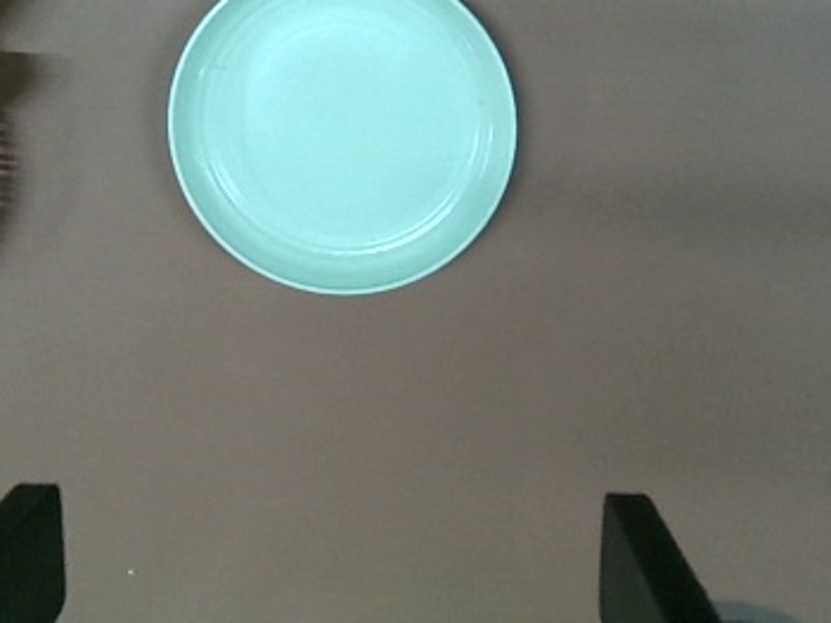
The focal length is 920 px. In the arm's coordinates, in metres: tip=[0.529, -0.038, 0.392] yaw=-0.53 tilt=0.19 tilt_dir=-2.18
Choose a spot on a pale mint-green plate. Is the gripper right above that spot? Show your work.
Pale mint-green plate: pixel (344, 103)
Spot straight below the gripper: (382, 120)
Offset right in the picture: about -0.022 m
Offset up in the picture: about 0.012 m
Picture right, in the arm's axes = (cos(yaw), sin(yaw)) = (cos(-0.53), sin(-0.53)) = (0.863, -0.506)
Picture up, in the arm's axes = (-sin(yaw), cos(yaw)) = (0.506, 0.863)
Move = offset right * picture right + offset up * picture up = -0.022 * (0.863, -0.506) + 0.012 * (0.506, 0.863) = (-0.013, 0.021) m
Goal = tip + move = (0.529, -0.038) + (-0.013, 0.021) = (0.516, -0.017) m
Length of the move = sqrt((-0.013)^2 + 0.021^2) = 0.025 m
Lined up (within 0.02 m)? 0.025 >= 0.02, so no
